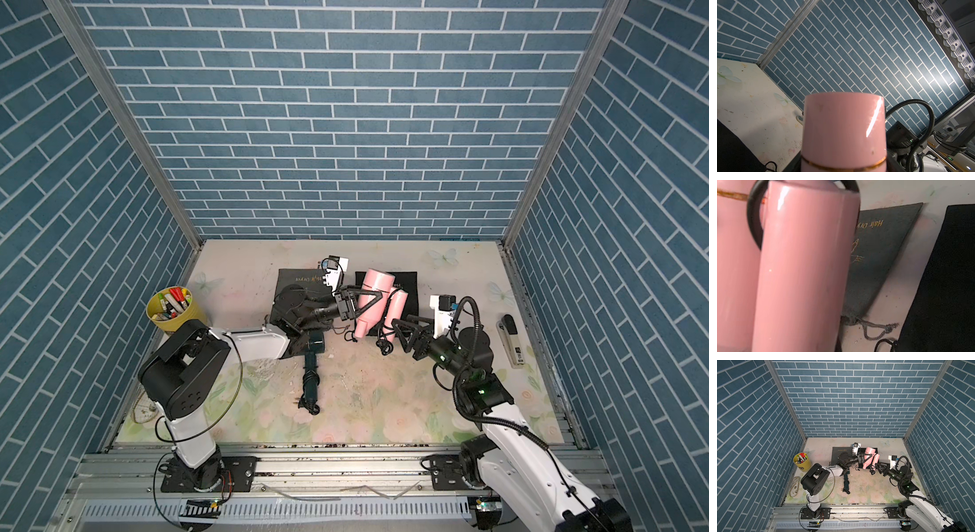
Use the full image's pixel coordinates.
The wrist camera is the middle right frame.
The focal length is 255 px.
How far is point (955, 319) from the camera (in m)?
0.303
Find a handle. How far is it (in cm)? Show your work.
Position in the image: (798, 288)
Edges: (757, 296), (842, 309)
Apparent span = sqrt((842 - 757)**2 + (309 - 296)**2) = 86 px
Physical span ~ 3.1 cm
Distance = focal length * physical span / apparent span = 255 * 3.1 / 86 = 9.2 cm
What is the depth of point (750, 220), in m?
0.098
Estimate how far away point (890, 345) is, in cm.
34.3
